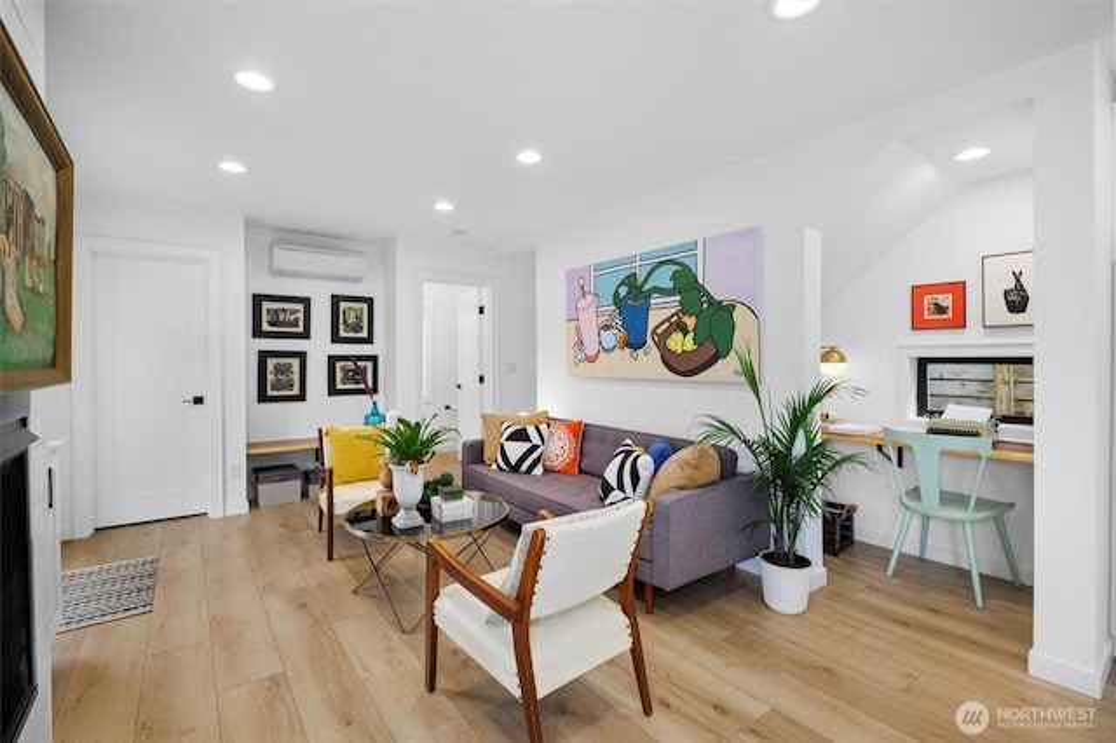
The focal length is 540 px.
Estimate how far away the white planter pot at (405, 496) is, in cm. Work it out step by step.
Endpoints: (407, 463), (407, 530)
True size: about 33.3 cm
Size in the image = 530 - 463 = 67 px
Distance from the camera = focal length * true size / size in the image = 540 * 33.3 / 67 = 268.4 cm
